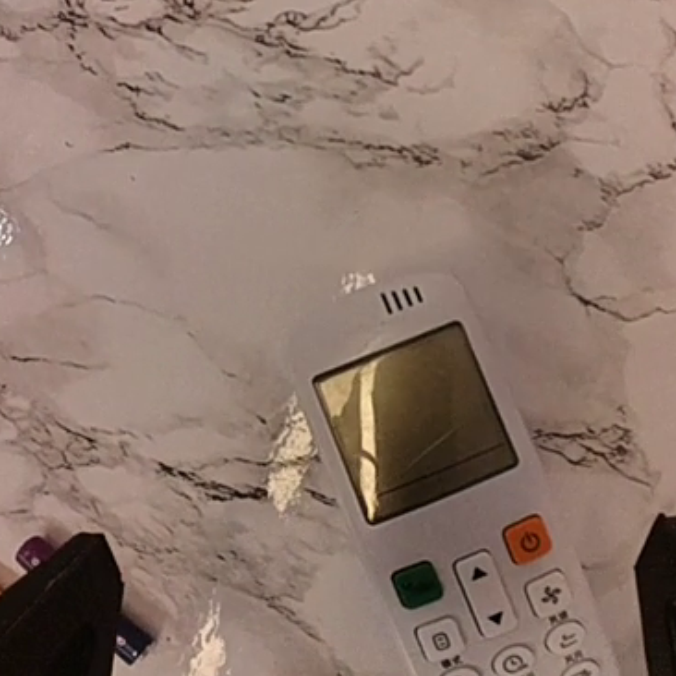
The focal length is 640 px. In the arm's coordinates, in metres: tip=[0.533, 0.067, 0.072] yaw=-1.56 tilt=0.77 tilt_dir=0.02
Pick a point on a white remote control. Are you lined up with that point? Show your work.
White remote control: pixel (425, 447)
Going straight down, the gripper lands at: (380, 536)
Offset right in the image ≈ 0.010 m
Offset up in the image ≈ 0.020 m
Image right, in the arm's axes = (cos(yaw), sin(yaw)) = (cos(-1.56), sin(-1.56)) = (0.011, -1.000)
Image up, in the arm's axes = (-sin(yaw), cos(yaw)) = (1.000, 0.011)
Move = offset right × image right + offset up × image up = 0.010 × (0.011, -1.000) + 0.020 × (1.000, 0.011) = (0.020, -0.010) m
Goal = tip + move = (0.533, 0.067) + (0.020, -0.010) = (0.553, 0.057) m
Distance to move = √(0.020² + (-0.010)²) = 0.022 m
Lined up (within 0.02 m)? 0.022 ≥ 0.02, so no
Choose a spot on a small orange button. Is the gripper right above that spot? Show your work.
Small orange button: pixel (527, 540)
Going straight down, the gripper lands at: (380, 536)
Offset right in the image ≈ 0.032 m
Offset up in the image ≈ -0.002 m
Image right, in the arm's axes = (cos(yaw), sin(yaw)) = (cos(-1.56), sin(-1.56)) = (0.011, -1.000)
Image up, in the arm's axes = (-sin(yaw), cos(yaw)) = (1.000, 0.011)
Move = offset right × image right + offset up × image up = 0.032 × (0.011, -1.000) + (-0.002) × (1.000, 0.011) = (-0.002, -0.032) m
Goal = tip + move = (0.533, 0.067) + (-0.002, -0.032) = (0.531, 0.035) m
Distance to move = √((-0.002)² + (-0.032)²) = 0.032 m
Lined up (within 0.02 m)? 0.032 ≥ 0.02, so no
